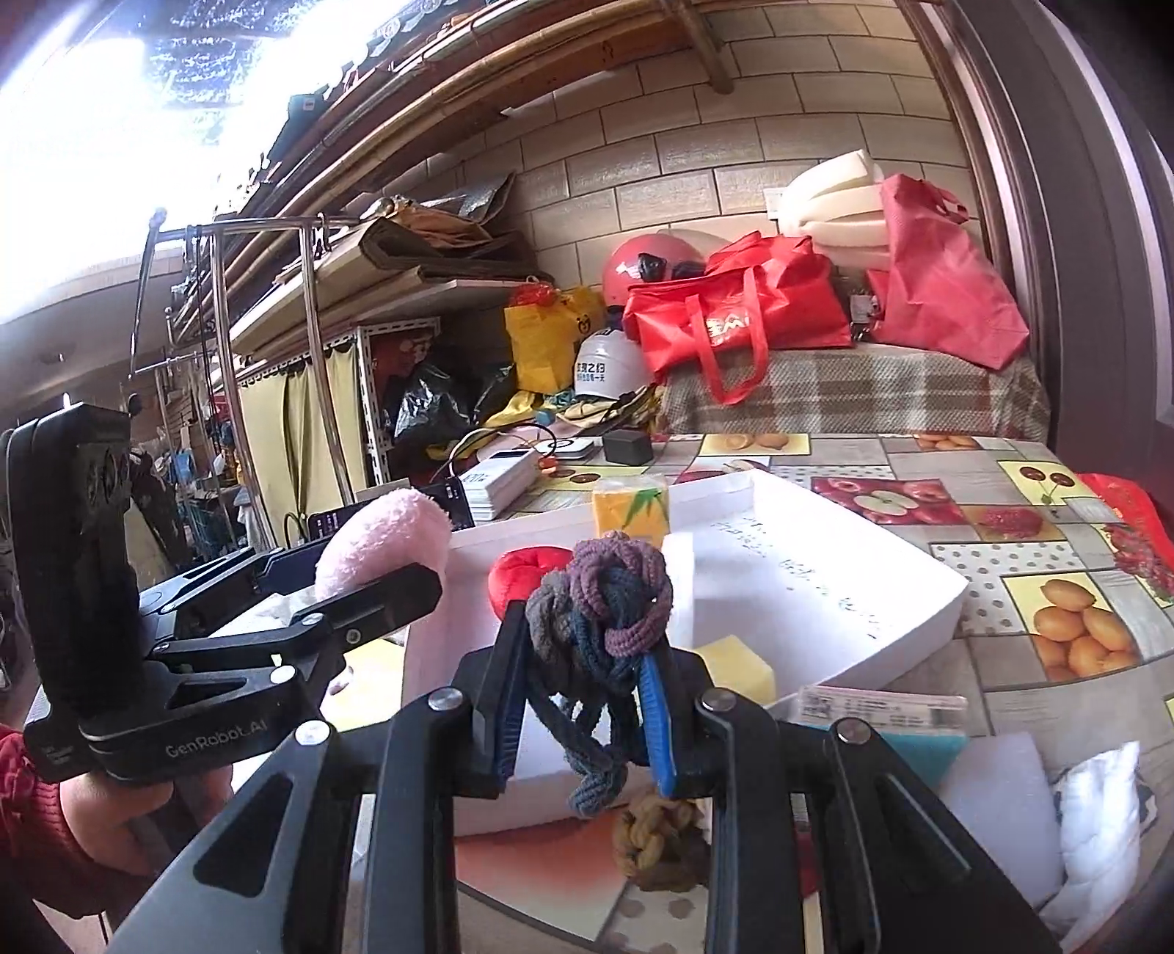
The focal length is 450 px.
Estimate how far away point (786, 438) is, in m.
0.59
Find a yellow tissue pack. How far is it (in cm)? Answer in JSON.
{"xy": [633, 505], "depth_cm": 30.6}
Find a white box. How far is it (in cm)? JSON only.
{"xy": [817, 588], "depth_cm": 28.0}
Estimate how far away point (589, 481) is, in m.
0.58
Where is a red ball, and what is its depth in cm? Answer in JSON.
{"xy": [515, 574], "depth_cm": 26.9}
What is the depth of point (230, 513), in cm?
213.2
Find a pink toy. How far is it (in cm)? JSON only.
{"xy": [401, 528], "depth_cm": 15.1}
